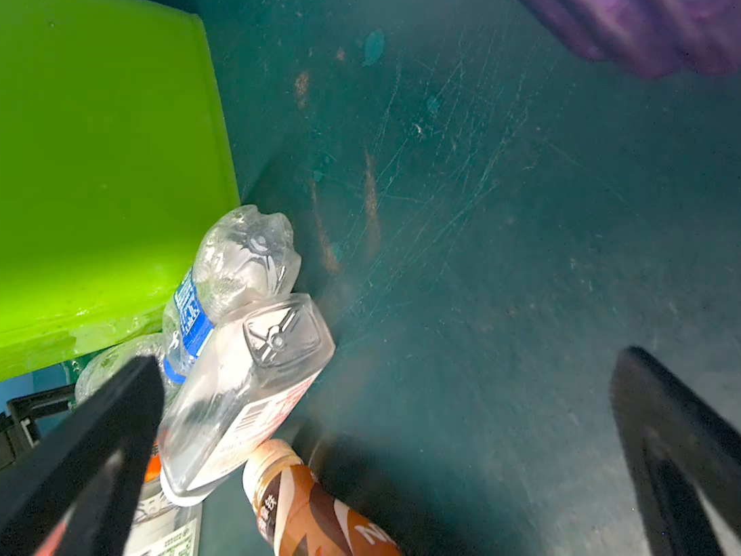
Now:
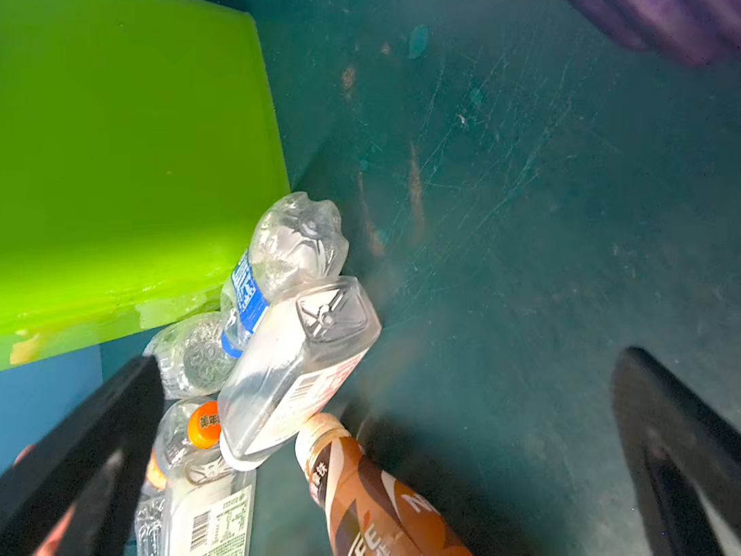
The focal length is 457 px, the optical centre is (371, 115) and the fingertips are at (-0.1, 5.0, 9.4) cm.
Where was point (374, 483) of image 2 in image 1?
[327, 515]
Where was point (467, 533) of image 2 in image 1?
out of view
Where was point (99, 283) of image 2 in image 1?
[21, 309]
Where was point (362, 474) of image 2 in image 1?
[314, 506]
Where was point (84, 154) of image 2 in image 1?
[4, 166]
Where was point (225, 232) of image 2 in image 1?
[167, 250]
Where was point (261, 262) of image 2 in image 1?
[206, 281]
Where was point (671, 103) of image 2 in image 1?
[626, 114]
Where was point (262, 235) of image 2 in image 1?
[207, 252]
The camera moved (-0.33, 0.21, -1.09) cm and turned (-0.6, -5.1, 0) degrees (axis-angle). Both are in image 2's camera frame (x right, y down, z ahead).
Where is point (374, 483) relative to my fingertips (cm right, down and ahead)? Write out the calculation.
Match in image 1: (327, 515)
Lens distortion: small
Corrected for the turn = (327, 515) rotated by (0.6, 5.1, 0) degrees = (368, 505)
Disparity in y = 505 - 483 = 22 px
Pixels from centre = 505 - 115 = 390 px
Depth = (focal length × move down - pixels from centre × move ahead) / disparity = (457 × 0.21 - 390 × (-1.09)) / 22 = (95.97 - (-425.1)) / 22 = 521.07 / 22 = 23.7 cm
Right of the camera ≈ 0.1 cm
Down from the camera ≈ 17.9 cm
From the fingertips = (right, down, depth) - fingertips = (0.1, 17.9, 23.7) - (-0.1, 5.0, 9.4) = (0.2, 12.9, 14.3) cm
Would closing now pinch that exact spot? no
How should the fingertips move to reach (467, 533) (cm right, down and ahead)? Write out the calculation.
Match in image 1: out of view, so can't triangulate
Depth by eye ≈ 23.0 cm
Right of the camera ≈ 4.8 cm
Down from the camera ≈ 19.7 cm
From the fingertips = (right, down, depth) - fingertips = (4.8, 19.7, 23.0) - (-0.1, 5.0, 9.4) = (4.9, 14.7, 13.6) cm
Would closing now pinch that exact spot? no
